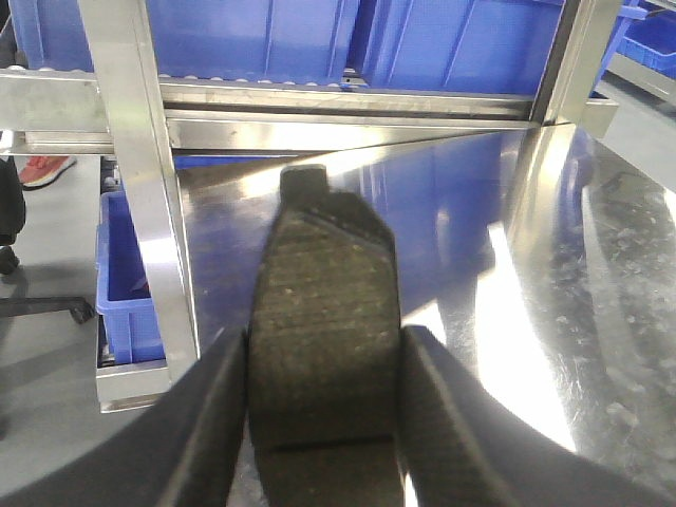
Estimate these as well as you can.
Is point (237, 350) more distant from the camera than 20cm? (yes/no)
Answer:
no
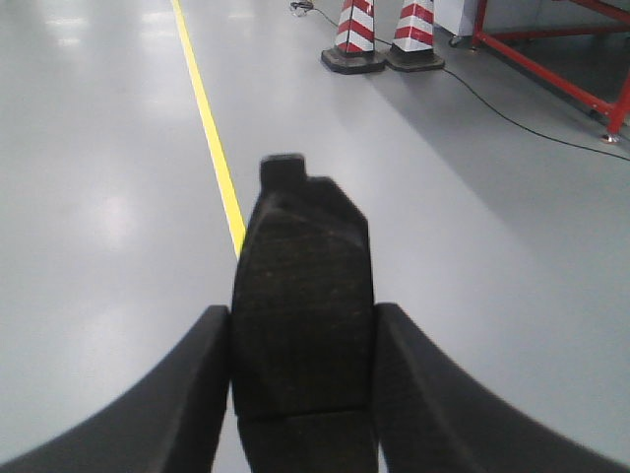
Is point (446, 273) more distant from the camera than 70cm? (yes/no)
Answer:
yes
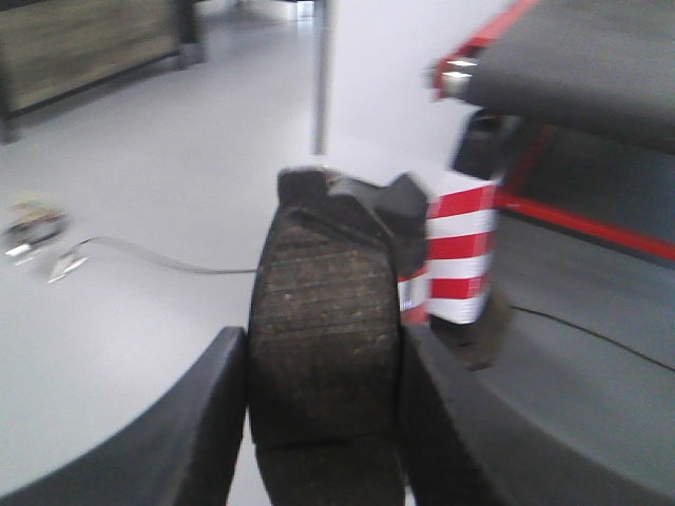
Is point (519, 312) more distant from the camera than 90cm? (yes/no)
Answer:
yes
